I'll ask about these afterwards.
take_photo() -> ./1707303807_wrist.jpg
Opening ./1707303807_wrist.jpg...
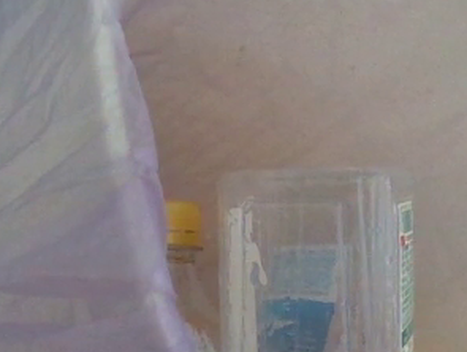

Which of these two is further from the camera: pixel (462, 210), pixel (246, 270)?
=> pixel (462, 210)
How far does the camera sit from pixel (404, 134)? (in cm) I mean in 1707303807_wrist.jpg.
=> 29.5cm
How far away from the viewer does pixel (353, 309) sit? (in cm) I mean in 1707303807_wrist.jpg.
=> 18.3cm
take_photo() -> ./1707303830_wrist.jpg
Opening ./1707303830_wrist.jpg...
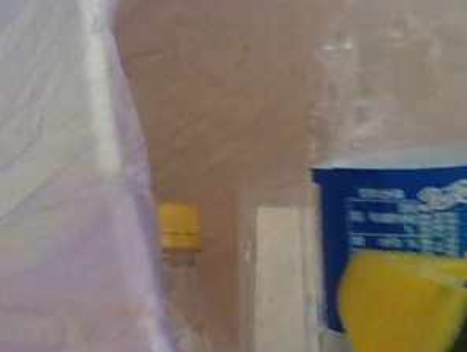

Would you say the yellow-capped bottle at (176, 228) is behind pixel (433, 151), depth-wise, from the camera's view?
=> yep
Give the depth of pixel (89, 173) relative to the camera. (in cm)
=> 6.6cm
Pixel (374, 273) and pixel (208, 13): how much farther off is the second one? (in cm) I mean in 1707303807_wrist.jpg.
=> 7.7cm
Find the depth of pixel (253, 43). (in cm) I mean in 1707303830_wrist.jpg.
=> 27.6cm
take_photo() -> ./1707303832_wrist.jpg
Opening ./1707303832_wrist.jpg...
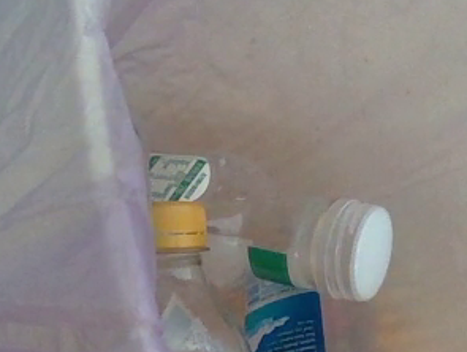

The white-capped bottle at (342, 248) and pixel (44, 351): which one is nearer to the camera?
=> pixel (44, 351)
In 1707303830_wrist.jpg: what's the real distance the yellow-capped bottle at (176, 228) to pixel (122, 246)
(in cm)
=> 17.2cm
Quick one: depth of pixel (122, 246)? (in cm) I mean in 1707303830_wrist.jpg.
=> 6.4cm
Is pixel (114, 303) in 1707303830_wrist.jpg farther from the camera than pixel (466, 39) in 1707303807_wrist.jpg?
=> nope
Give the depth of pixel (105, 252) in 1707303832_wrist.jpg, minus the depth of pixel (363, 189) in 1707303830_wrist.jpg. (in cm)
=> -8.6cm
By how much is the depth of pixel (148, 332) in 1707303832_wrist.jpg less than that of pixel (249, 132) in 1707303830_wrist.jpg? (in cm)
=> 24.9cm
